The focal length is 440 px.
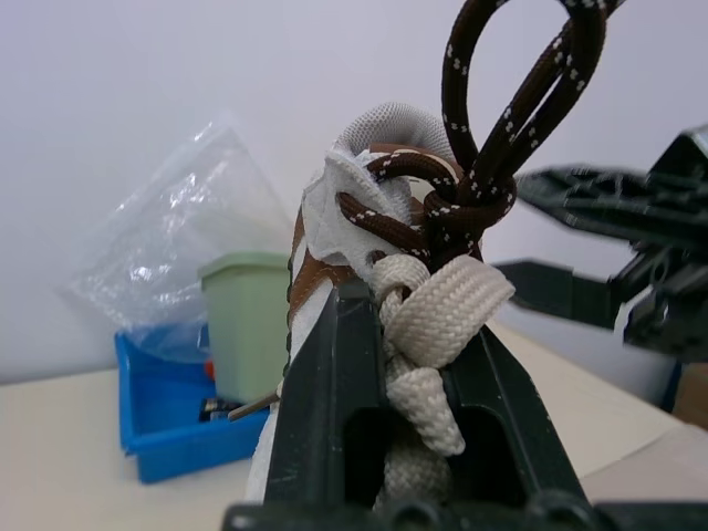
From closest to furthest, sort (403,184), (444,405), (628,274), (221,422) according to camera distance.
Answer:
(444,405)
(403,184)
(628,274)
(221,422)

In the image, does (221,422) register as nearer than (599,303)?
No

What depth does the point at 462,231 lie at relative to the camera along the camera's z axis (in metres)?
0.078

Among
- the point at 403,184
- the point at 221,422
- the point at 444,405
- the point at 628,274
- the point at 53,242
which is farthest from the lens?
the point at 53,242

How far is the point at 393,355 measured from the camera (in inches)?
2.66

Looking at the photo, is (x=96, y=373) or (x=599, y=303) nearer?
(x=599, y=303)

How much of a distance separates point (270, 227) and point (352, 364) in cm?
59.1

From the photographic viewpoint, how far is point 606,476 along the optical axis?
484 millimetres

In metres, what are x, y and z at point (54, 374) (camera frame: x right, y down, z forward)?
(-0.382, 0.138, 0.558)

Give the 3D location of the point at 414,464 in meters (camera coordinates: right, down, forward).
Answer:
(0.009, 0.028, 0.063)

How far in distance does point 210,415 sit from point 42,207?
31.8 cm

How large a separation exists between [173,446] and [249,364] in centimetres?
10.2

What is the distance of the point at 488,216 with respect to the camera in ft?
0.247

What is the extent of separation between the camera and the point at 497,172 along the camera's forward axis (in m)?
0.071

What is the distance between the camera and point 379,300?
0.075 metres

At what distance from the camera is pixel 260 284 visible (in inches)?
17.71

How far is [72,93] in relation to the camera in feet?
1.657

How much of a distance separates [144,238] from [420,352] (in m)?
0.564

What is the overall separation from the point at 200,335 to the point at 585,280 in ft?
1.517

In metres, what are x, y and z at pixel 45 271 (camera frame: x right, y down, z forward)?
(-0.373, 0.005, 0.529)

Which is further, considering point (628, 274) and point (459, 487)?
point (628, 274)

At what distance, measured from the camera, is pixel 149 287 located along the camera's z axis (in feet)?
1.826

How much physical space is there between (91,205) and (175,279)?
134 millimetres
